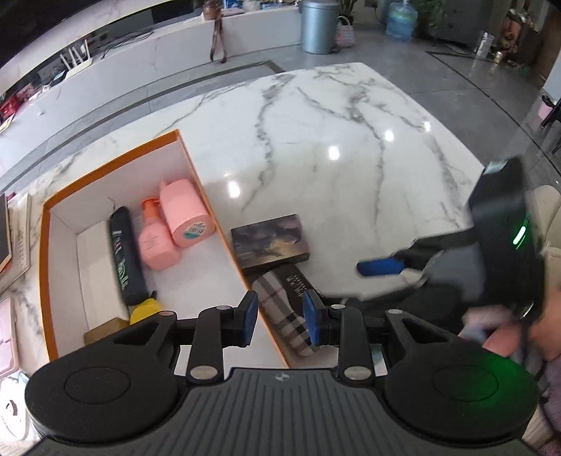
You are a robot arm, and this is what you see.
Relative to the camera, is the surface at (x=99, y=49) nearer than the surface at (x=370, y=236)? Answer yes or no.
No

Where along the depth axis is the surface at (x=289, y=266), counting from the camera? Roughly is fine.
0.30 metres

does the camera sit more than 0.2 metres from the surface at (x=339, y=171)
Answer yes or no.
Yes

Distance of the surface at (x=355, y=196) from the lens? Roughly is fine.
0.37 metres

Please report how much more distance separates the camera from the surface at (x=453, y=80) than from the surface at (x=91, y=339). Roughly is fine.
1.21 metres

